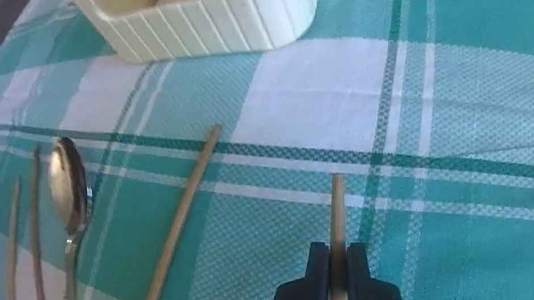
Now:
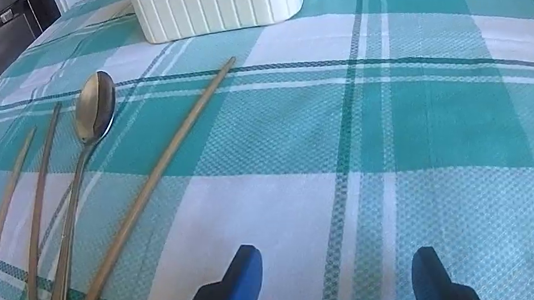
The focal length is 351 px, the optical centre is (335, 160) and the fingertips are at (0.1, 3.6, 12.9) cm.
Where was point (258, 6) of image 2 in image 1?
[250, 32]
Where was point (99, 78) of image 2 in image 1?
[65, 152]
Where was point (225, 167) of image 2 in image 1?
out of view
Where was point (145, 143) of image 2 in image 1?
[130, 257]
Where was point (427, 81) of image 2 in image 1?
[472, 217]
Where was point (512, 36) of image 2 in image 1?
out of view
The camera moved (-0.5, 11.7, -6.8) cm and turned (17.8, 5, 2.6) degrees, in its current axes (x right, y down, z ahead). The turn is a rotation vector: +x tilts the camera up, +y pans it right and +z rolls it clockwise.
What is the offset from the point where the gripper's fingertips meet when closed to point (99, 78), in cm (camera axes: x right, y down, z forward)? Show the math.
In image 1: (65, 152)
Lens distortion: too large to triangulate
Estimated depth ≈ 22.0 cm
Right of the camera ≈ -18.2 cm
Down from the camera ≈ -6.3 cm
Offset = (right, down, depth) − fingertips = (-18.2, -6.3, 22.0) − (0.1, 3.6, 12.9) = (-18.3, -9.9, 9.1) cm
If I closed now, would that point be between the fingertips? no
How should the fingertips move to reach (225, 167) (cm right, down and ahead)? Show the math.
In image 1: out of view, so can't triangulate
Estimated depth ≈ 17.8 cm
Right of the camera ≈ -5.8 cm
Down from the camera ≈ 0.4 cm
Offset = (right, down, depth) − fingertips = (-5.8, 0.4, 17.8) − (0.1, 3.6, 12.9) = (-5.9, -3.2, 4.9) cm
If I closed now, would that point be between the fingertips? no
